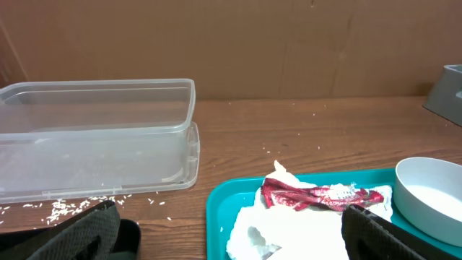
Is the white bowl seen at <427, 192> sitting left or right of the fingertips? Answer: Right
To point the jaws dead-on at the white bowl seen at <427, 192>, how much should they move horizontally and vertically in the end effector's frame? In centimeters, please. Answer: Right: 27.5 cm; down: 14.9 cm
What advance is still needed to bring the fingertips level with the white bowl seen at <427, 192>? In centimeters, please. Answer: 18.4 cm
